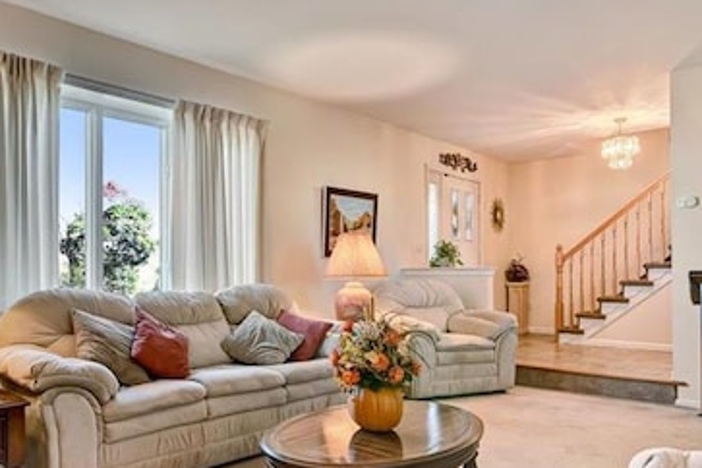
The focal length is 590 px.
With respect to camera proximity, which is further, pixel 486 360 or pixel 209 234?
pixel 486 360

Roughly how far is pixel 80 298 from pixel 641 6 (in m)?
3.82

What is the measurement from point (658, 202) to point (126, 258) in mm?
6399

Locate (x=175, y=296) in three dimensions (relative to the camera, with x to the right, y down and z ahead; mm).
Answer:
(-1215, 434, 3940)

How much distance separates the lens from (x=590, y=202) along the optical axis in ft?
27.7

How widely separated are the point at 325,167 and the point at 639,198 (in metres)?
4.14

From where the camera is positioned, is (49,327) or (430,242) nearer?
(49,327)

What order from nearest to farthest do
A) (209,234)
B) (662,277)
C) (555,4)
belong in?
(555,4) < (209,234) < (662,277)

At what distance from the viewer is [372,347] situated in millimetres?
2583

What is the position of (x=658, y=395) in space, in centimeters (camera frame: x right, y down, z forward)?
(249, 134, 517)

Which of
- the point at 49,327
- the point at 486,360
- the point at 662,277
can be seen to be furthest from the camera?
the point at 662,277

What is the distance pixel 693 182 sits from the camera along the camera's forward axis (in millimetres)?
5155

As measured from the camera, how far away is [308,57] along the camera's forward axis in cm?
457

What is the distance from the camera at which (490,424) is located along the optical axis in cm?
433

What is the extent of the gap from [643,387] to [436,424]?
3228mm

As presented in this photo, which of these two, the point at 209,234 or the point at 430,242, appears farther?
the point at 430,242

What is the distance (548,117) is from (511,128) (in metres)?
0.54

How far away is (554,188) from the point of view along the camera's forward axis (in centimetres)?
880

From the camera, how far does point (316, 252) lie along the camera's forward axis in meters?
5.64

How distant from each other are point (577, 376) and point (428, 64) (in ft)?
10.0

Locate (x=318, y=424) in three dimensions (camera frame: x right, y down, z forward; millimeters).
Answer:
(-161, 897, 2741)

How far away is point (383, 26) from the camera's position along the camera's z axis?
406 cm

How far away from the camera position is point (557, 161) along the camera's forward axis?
28.8ft
